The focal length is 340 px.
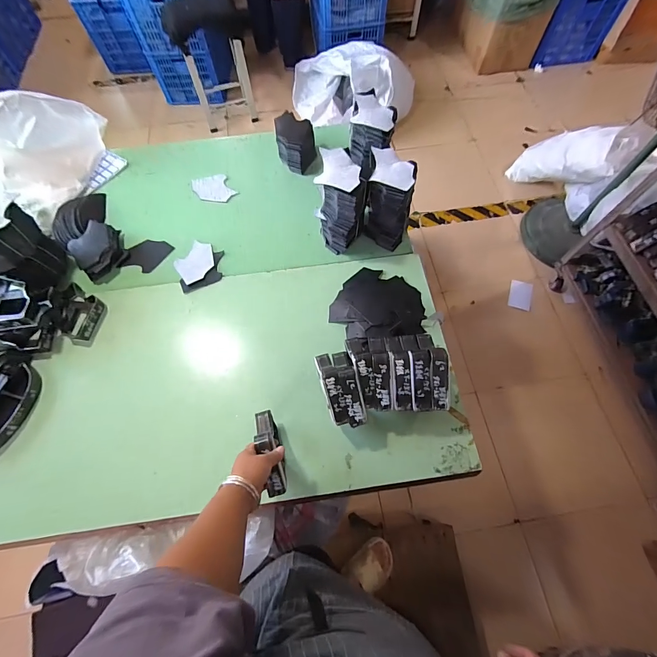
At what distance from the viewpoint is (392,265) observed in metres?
0.855

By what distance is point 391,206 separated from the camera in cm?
75.3

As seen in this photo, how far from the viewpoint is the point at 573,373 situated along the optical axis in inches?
59.25

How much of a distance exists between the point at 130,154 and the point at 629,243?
1717 mm

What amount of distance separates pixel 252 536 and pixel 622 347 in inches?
62.55

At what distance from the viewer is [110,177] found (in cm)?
99.7

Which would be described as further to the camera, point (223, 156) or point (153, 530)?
point (223, 156)

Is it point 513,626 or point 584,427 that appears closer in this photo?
point 513,626

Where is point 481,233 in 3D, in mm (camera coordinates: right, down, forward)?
(757, -468, 1666)

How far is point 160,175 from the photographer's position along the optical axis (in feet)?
3.293

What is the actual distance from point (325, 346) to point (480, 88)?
7.657 feet

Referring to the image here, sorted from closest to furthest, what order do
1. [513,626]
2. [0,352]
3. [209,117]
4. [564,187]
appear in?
[0,352] → [513,626] → [564,187] → [209,117]

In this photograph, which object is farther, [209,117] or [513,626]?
[209,117]

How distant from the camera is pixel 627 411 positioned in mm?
1336

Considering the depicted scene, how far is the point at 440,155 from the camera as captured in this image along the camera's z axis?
6.752 feet

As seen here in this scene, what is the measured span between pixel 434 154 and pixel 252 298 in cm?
179.6

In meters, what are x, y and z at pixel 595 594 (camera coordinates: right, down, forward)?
(0.943, 0.940, 1.190)

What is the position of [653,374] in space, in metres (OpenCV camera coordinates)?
(1.223, 0.173, 1.268)

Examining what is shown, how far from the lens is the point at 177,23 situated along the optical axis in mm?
1571

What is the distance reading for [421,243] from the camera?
5.996ft

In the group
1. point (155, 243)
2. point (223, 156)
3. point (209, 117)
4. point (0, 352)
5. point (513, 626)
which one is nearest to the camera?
point (0, 352)

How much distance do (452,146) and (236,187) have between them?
1.609m

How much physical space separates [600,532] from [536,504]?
0.223m
